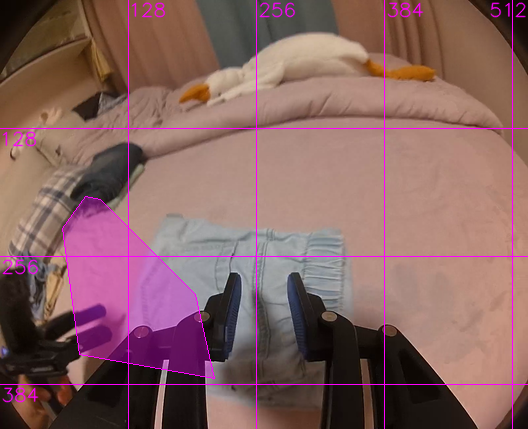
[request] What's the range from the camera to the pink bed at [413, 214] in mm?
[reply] 191 millimetres
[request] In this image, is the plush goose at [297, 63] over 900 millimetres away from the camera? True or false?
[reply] false
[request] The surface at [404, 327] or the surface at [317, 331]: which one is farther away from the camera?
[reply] the surface at [404, 327]
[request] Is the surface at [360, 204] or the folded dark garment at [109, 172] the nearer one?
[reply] the surface at [360, 204]
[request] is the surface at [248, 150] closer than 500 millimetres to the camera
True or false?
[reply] true
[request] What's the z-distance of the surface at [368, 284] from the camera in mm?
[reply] 159 millimetres
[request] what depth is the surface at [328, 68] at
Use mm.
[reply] 401 millimetres
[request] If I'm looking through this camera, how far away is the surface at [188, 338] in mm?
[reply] 62 millimetres
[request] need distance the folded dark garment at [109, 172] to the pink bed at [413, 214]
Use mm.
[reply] 576 millimetres
